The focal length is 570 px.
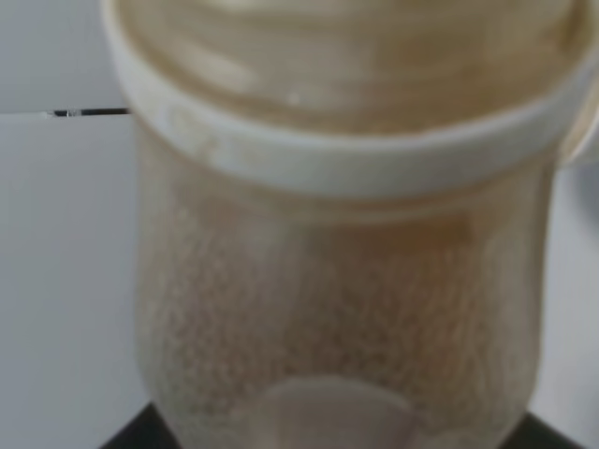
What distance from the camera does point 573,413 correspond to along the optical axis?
236mm

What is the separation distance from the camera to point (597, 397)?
230 millimetres

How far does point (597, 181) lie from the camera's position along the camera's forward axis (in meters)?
0.254

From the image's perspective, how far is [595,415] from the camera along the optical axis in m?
0.228

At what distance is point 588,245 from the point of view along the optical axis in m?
0.251
